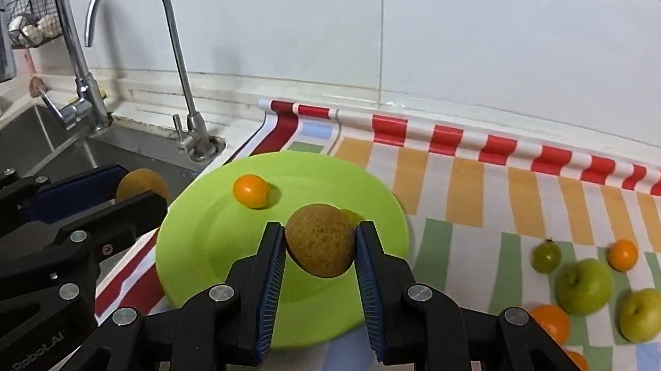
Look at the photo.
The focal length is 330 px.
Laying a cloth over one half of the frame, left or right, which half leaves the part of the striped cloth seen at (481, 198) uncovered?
left
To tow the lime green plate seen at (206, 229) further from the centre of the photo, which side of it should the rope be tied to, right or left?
left
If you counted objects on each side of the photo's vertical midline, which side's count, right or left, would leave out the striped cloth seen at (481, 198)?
left
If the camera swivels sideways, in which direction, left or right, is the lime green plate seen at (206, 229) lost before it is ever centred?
right
